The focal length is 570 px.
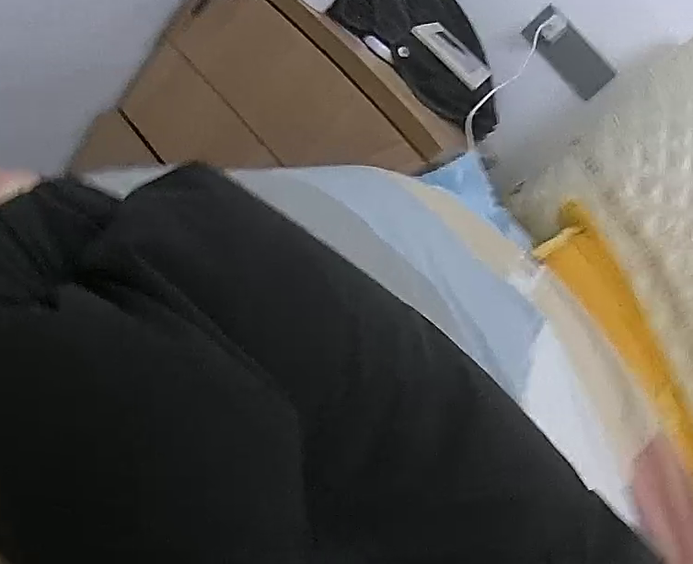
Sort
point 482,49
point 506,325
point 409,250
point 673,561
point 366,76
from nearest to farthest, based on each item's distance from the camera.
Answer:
point 409,250, point 506,325, point 673,561, point 366,76, point 482,49

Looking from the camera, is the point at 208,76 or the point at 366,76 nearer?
the point at 366,76

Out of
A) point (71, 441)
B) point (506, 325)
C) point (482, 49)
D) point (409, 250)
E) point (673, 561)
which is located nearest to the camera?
point (71, 441)

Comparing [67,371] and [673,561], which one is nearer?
[67,371]

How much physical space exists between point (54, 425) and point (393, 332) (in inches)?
2.83

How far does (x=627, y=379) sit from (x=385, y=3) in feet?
1.907

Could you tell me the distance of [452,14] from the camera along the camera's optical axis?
94.7cm

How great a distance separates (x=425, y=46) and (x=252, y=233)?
76.1 centimetres

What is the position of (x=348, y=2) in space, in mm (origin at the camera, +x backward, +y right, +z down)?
(-708, 21, -380)

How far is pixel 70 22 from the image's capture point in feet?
1.900

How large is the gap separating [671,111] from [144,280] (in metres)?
0.924

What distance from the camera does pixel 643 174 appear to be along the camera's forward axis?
0.793 meters

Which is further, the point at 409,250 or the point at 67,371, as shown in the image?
the point at 409,250

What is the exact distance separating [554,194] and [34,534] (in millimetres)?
885

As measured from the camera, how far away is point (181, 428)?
74mm

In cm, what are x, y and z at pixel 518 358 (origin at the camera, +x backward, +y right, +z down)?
(-39.4, 12.6, 5.1)

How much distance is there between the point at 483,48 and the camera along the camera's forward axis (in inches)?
38.67

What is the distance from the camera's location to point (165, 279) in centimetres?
9.3

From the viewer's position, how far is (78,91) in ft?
2.244

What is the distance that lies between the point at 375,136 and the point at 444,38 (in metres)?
0.360

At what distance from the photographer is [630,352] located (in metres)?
0.577

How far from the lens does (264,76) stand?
67.3 centimetres

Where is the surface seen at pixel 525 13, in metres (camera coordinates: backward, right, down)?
(-0.933, 0.353, -0.495)
